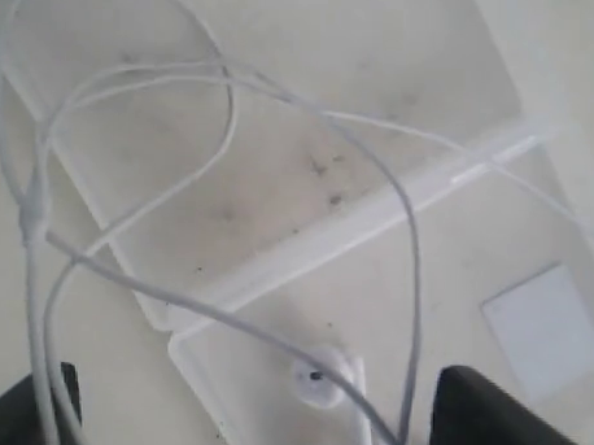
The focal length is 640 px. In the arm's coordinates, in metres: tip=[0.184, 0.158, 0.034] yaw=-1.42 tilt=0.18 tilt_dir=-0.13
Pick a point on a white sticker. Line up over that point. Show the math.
White sticker: pixel (544, 331)
Spot straight below the gripper: (241, 319)
Error right in the image: about 0.083 m
Error up in the image: about -0.002 m
Image right, in the arm's axes = (cos(yaw), sin(yaw)) = (cos(-1.42), sin(-1.42)) = (0.150, -0.989)
Image up, in the arm's axes = (-sin(yaw), cos(yaw)) = (0.989, 0.150)
Move = error right * image right + error up * image up = 0.083 * (0.150, -0.989) + (-0.002) * (0.989, 0.150) = (0.010, -0.082) m
Target = tip + move = (0.184, 0.158) + (0.010, -0.082) = (0.194, 0.076) m
Distance to move = sqrt(0.010^2 + (-0.082)^2) = 0.083 m
Already lined up (within 0.02 m)? 0.083 >= 0.02, so no
